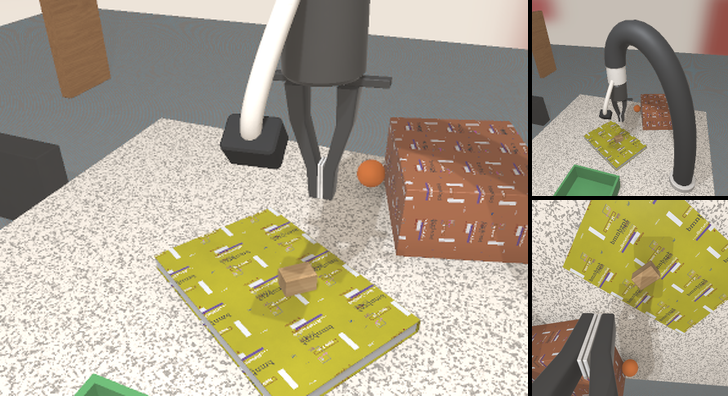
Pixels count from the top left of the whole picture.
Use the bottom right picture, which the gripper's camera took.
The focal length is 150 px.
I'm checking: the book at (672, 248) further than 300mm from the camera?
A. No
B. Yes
A

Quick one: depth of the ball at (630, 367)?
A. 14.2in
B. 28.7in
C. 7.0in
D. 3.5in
A

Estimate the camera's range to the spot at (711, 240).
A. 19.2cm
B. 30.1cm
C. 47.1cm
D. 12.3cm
A

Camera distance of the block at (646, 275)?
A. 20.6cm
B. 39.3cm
A

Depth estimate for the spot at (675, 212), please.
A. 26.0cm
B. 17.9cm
B

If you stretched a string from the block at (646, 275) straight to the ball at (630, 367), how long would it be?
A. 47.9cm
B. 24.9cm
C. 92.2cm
B

